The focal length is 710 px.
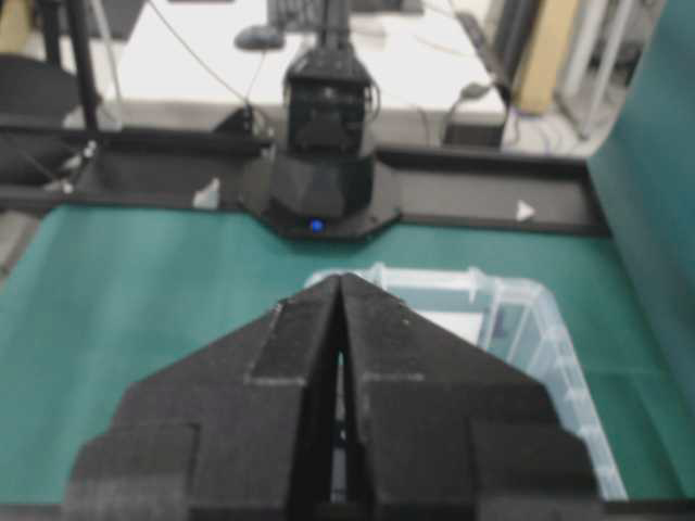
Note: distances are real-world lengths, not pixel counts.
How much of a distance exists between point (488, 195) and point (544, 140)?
1.944 meters

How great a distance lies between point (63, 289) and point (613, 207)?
0.627 meters

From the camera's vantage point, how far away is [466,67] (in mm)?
1296

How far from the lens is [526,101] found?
291.2 centimetres

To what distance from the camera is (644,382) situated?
2.181 feet

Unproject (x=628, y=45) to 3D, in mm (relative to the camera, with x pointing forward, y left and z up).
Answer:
(3092, -1243, 995)

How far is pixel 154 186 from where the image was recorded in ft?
2.819

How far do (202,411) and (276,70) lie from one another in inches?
46.31

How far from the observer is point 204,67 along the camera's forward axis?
110.7cm

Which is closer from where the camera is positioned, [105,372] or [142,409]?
[142,409]

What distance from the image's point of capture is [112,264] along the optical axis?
0.736m

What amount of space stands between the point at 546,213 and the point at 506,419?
843mm

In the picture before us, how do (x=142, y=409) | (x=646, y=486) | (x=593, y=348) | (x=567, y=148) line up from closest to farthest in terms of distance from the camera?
1. (x=142, y=409)
2. (x=646, y=486)
3. (x=593, y=348)
4. (x=567, y=148)

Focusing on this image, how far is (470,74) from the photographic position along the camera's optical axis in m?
1.273

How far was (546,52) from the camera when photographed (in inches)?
110.32

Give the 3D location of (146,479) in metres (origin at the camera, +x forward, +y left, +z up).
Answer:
(0.068, 0.019, -0.020)

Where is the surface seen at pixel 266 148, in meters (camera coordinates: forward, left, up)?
(0.934, 0.103, 0.164)

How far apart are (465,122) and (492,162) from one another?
23.0 cm

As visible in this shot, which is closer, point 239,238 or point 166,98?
point 239,238

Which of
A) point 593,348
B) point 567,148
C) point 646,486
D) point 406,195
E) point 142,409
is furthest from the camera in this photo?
point 567,148

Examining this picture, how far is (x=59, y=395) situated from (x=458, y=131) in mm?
794

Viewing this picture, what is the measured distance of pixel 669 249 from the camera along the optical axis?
706 millimetres
